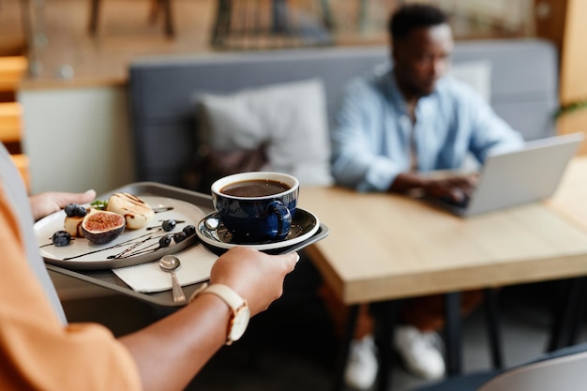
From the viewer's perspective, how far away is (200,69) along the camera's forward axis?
2.79m

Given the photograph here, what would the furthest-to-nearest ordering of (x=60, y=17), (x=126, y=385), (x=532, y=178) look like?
(x=60, y=17)
(x=532, y=178)
(x=126, y=385)

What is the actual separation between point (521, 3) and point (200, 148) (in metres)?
1.72

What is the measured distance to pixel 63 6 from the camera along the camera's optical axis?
19.7 feet

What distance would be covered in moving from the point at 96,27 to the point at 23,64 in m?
1.28

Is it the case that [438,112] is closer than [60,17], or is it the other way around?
[438,112]

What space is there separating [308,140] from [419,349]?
93cm

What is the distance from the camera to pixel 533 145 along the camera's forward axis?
174cm

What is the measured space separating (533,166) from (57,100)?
1906mm

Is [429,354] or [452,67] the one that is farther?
[452,67]

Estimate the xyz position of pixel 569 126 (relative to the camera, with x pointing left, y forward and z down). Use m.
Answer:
(-1.20, 3.09, -0.30)

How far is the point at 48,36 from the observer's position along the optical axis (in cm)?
467

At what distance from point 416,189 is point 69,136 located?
1.53 meters

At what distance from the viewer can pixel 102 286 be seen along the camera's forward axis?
0.74m

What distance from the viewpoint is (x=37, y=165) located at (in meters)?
2.82

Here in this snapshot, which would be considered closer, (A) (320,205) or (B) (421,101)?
(A) (320,205)

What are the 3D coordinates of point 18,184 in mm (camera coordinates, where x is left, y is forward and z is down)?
(258, 666, -11)

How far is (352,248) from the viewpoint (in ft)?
5.19

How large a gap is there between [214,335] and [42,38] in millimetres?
3671

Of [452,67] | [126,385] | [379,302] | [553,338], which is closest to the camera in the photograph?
[126,385]

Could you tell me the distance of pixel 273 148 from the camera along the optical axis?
9.05 feet

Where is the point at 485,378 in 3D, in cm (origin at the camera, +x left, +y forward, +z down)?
(-41, 153, 39)

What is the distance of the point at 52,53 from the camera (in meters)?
3.78
